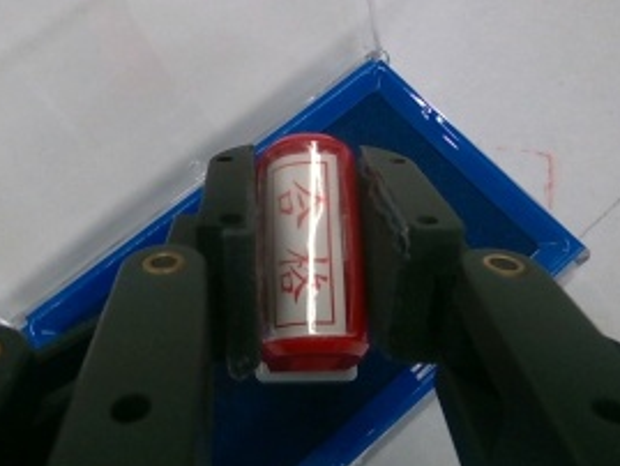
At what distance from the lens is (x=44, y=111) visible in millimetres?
170

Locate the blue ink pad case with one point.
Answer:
[427,169]

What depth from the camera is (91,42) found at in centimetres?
17.9

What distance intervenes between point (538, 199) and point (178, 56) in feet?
0.430

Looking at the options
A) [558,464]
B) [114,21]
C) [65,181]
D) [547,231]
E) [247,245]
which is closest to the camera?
[558,464]

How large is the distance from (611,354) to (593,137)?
0.127 m

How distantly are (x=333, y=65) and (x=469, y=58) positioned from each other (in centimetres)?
4.7

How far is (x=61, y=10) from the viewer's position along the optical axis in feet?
0.604

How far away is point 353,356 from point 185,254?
0.135 feet

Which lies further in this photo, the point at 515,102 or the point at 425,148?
the point at 515,102

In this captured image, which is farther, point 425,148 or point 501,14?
point 501,14

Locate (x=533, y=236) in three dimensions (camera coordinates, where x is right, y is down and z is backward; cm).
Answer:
(6.1, 0.1, -14.2)

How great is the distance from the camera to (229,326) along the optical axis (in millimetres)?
88

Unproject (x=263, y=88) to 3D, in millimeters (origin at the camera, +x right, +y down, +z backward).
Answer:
(-16, -50, -174)

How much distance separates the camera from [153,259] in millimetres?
80

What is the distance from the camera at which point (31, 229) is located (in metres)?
0.155

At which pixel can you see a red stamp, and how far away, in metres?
(310, 259), 0.101 metres

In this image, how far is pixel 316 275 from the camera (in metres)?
0.100

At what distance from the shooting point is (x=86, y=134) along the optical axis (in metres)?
0.167
